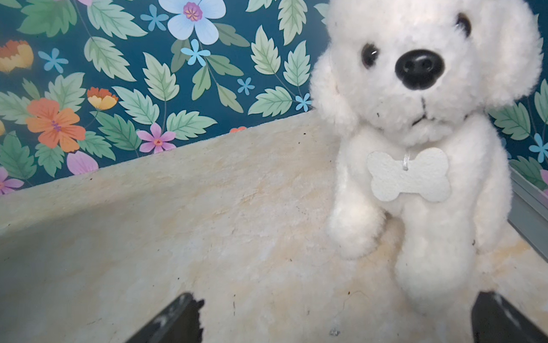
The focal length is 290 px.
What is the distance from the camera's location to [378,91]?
0.146 metres

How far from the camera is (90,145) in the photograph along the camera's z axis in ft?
1.732

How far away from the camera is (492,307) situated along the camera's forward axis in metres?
0.079

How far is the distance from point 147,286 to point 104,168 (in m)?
0.294

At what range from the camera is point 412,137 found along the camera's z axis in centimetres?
15.6

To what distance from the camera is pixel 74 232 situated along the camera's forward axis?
1.329ft

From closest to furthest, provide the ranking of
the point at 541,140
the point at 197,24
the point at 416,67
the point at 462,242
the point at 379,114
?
the point at 416,67, the point at 379,114, the point at 462,242, the point at 541,140, the point at 197,24

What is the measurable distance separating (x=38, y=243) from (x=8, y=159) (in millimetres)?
216

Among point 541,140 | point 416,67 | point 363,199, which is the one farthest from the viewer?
point 541,140

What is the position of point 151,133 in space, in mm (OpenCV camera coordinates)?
(-194, -61, 516)

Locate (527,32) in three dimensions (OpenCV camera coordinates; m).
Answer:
(0.141, -0.072, 0.131)

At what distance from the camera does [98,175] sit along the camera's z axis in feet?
1.673

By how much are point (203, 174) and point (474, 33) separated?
371mm

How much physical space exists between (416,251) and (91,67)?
491 mm

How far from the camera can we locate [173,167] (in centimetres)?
47.8

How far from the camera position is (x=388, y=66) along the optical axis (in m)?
0.139

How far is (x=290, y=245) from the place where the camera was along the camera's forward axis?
28.3 cm

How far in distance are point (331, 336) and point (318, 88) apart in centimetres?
16.3

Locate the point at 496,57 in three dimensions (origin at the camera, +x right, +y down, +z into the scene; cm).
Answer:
(12.1, -5.8, 13.3)

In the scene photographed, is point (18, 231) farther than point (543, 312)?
Yes

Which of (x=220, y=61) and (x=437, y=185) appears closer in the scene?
(x=437, y=185)

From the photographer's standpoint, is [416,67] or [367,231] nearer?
[416,67]

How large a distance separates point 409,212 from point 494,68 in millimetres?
99
